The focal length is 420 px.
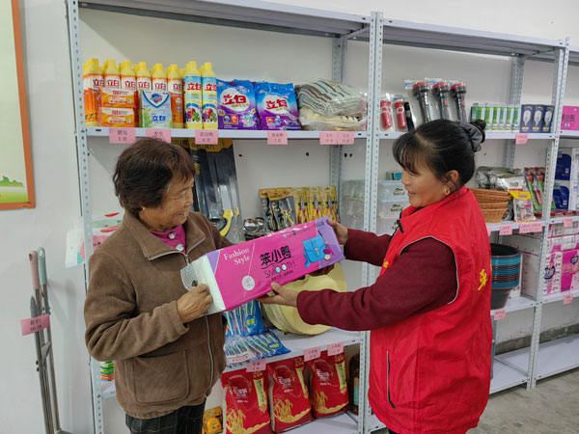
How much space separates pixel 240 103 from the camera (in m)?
2.00

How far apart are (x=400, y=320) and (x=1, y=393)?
6.50 feet

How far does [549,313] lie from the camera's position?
3752 mm

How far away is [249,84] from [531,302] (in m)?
2.46

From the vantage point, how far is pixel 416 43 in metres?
2.81

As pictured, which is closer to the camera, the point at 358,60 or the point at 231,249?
the point at 231,249

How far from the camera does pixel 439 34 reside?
7.94ft

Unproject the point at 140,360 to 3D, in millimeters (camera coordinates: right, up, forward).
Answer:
(-455, -437, 1284)

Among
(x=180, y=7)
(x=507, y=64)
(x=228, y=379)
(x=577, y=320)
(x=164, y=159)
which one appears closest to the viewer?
(x=164, y=159)

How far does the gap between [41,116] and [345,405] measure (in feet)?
7.60

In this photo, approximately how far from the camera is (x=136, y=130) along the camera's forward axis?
67.2 inches

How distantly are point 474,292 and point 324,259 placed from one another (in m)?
0.52

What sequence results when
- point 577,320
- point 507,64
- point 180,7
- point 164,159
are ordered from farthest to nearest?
point 577,320
point 507,64
point 180,7
point 164,159

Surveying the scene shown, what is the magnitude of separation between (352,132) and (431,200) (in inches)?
36.1

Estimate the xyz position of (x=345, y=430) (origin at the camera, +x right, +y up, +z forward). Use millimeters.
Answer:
(329, -1244, 2451)

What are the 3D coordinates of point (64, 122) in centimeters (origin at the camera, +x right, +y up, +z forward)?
(-109, 46, 204)

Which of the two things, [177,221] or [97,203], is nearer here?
[177,221]

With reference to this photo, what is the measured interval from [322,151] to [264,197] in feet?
1.68

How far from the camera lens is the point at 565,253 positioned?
3111mm

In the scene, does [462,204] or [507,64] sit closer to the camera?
[462,204]

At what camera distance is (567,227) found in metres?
3.12

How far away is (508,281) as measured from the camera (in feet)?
9.26

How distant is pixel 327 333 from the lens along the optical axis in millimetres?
2436
